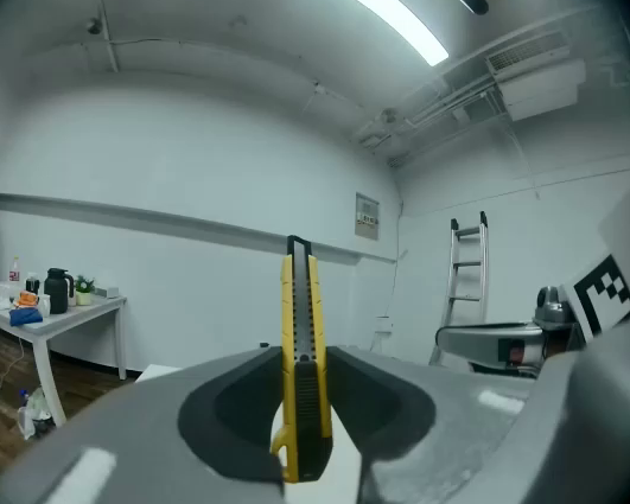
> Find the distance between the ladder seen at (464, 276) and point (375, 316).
about 1.17 meters
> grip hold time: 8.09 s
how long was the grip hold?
8.09 s
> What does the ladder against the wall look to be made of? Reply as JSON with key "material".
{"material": "metal"}
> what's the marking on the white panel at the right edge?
black and white square marker pattern
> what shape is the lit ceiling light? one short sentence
It's a long, narrow strip.
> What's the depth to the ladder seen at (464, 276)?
about 1.68 meters
